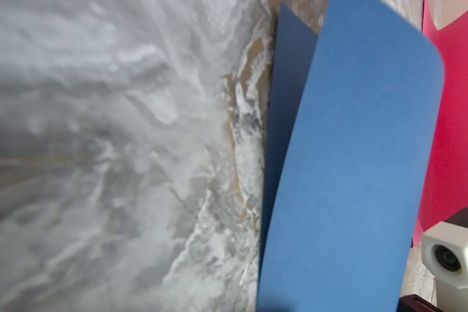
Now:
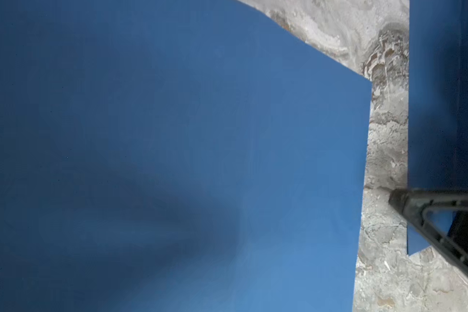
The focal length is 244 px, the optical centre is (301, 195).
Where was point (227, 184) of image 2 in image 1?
out of view
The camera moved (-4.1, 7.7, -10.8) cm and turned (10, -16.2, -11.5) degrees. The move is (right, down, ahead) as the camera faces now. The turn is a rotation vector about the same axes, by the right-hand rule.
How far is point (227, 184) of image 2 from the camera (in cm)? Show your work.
Match in image 1: out of view, so can't triangulate
Estimated depth ~ 12.6 cm
